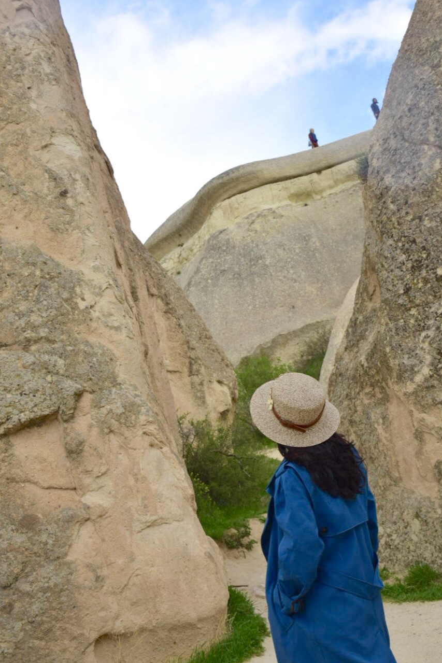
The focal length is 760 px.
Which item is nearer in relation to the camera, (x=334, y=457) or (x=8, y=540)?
(x=334, y=457)

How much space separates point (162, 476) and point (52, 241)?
5.08ft

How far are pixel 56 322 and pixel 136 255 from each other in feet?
10.2

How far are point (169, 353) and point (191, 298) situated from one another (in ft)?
35.7

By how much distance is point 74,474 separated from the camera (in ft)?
13.4

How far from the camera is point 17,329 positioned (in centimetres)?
429

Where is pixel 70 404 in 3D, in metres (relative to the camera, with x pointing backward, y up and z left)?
(-4.19, -0.40, 0.82)

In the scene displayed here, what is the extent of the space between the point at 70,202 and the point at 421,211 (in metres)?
2.38

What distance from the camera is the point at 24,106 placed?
16.2ft

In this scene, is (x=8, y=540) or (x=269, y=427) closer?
(x=269, y=427)

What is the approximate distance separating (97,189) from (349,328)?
7.84 feet

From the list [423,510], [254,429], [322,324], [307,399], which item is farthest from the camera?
[322,324]

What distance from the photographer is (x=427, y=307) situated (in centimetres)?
511

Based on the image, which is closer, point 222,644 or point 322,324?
point 222,644

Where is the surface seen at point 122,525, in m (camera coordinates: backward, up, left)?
(-4.08, -1.03, 0.52)

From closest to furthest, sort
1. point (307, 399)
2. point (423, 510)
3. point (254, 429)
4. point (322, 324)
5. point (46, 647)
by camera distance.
point (307, 399) < point (46, 647) < point (423, 510) < point (254, 429) < point (322, 324)

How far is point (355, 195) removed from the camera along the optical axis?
65.1 feet

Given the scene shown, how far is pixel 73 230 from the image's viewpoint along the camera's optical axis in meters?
4.67

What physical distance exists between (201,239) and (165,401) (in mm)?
15706

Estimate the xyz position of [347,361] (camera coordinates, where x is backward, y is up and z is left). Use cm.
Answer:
(-611, -24, -101)

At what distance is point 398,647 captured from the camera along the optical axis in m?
3.81

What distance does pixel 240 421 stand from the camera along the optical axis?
11238mm

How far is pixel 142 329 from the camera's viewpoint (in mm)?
5669
